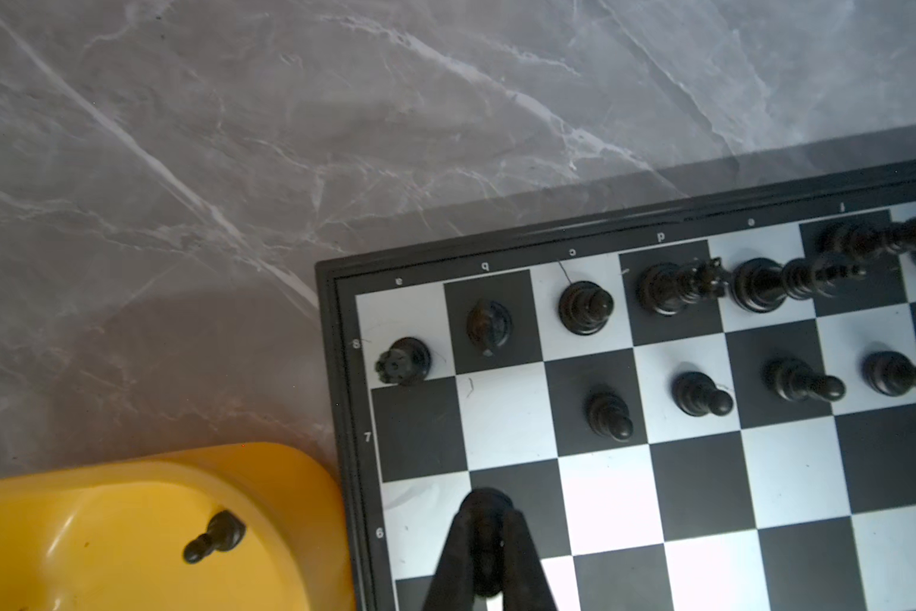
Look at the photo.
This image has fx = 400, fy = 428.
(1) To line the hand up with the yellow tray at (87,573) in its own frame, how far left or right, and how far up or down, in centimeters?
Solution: It's 18.2 centimeters to the left and 9.6 centimeters down.
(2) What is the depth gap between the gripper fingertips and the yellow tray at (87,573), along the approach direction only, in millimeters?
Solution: Still 52 millimeters.
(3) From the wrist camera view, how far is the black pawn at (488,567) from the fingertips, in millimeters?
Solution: approx 13 millimeters
